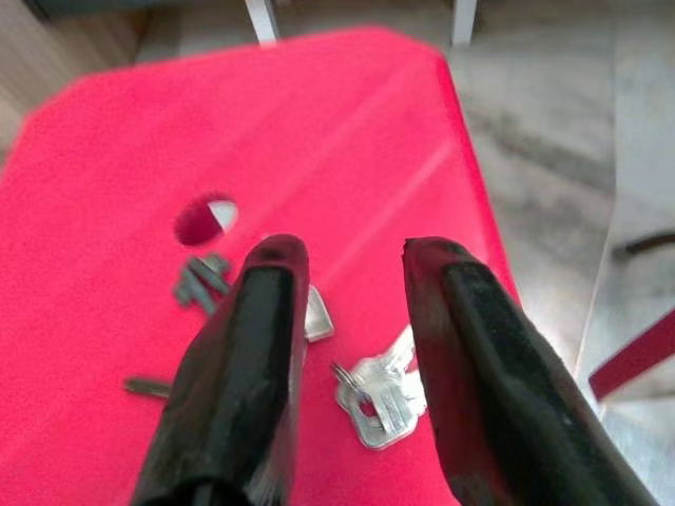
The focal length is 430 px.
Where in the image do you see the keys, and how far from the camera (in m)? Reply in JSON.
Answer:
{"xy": [380, 395], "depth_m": 0.144}

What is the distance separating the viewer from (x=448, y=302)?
2.65 inches

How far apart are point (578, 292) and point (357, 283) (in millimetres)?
557

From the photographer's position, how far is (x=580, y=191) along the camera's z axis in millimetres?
699

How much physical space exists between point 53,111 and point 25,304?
0.470 feet

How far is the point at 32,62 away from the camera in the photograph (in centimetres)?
74.5

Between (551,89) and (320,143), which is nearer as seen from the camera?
(320,143)

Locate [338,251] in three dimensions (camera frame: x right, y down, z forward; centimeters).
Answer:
(0.1, 0.2, 18.4)

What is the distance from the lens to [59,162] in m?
0.244

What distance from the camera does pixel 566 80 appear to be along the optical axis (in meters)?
0.827

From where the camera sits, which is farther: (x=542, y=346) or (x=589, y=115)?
(x=589, y=115)

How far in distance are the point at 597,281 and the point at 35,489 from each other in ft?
2.219

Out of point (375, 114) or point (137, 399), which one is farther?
point (375, 114)

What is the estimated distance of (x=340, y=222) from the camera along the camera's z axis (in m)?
0.191

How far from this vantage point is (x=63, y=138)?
0.255 metres

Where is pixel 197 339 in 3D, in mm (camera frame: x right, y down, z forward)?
(-22, 15, 67)

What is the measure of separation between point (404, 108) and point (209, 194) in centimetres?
11.2

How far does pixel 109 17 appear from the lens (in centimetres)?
91.3
